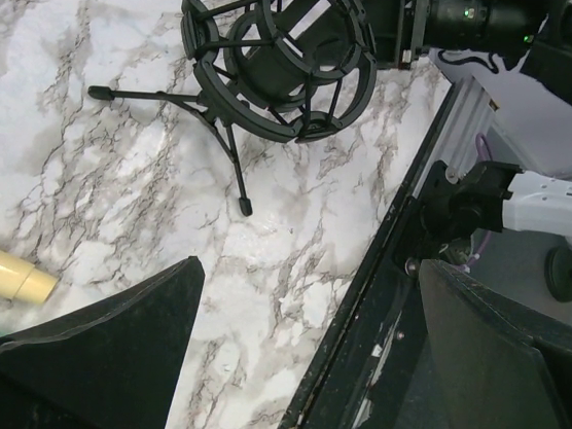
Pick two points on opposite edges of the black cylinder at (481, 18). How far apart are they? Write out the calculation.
True span ≈ 9.4 cm
Edges: (429, 12), (539, 25)
Span in pixels = √((539 - 429)² + (25 - 12)²) = 111 px
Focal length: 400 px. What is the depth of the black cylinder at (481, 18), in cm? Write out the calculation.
Depth = focal length · true span / span in pixels = 400 · 9.4 / 111 = 33.9 cm
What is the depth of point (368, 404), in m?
0.509
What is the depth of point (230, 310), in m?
0.435
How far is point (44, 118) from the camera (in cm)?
36.9
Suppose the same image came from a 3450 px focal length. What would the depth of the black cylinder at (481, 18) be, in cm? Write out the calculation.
Depth = focal length · true span / span in pixels = 3450 · 9.4 / 111 = 292.2 cm
